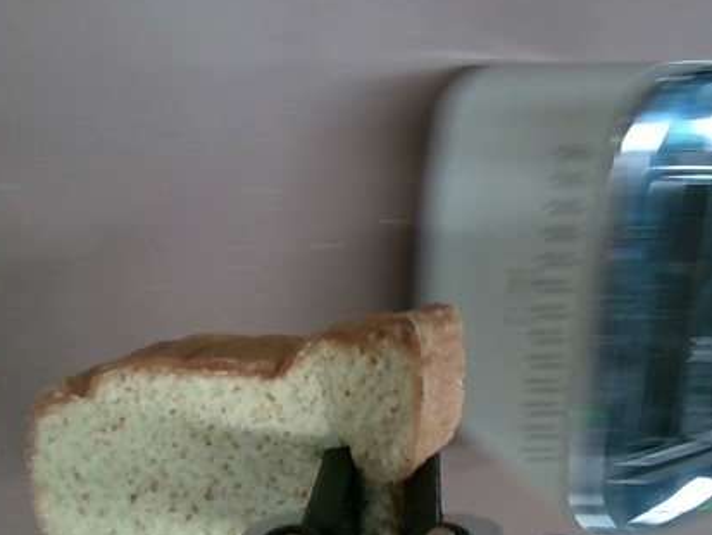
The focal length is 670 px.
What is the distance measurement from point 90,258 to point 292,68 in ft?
0.495

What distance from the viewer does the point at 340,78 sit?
1.297 feet

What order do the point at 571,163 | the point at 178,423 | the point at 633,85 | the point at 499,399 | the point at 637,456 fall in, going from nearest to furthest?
the point at 178,423 < the point at 633,85 < the point at 571,163 < the point at 637,456 < the point at 499,399

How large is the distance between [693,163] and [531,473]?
18.1 centimetres

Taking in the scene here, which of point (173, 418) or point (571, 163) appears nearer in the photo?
point (173, 418)

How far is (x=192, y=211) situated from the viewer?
0.383 metres

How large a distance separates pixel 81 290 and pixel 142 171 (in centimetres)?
7.1

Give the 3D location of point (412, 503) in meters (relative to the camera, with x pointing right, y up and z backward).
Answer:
(0.012, -0.047, -0.134)

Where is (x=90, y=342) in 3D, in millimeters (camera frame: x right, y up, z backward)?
(-143, -40, -380)

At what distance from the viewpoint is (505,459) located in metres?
0.374

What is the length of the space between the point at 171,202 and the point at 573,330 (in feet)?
0.737

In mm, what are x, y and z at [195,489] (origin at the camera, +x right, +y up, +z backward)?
(-40, -56, -176)

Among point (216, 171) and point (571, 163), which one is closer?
point (571, 163)

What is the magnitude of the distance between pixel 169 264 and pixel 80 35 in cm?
12.7

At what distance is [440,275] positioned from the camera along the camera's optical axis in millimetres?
429

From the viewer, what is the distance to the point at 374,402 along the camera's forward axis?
14.9 cm

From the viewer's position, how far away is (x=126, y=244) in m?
0.374

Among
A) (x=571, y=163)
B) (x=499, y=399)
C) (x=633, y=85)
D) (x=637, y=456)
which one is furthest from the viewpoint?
(x=499, y=399)

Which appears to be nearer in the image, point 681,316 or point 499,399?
point 681,316

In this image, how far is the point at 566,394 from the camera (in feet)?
1.049

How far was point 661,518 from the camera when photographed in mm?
345

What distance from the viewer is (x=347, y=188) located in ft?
1.364

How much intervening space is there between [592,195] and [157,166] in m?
0.228
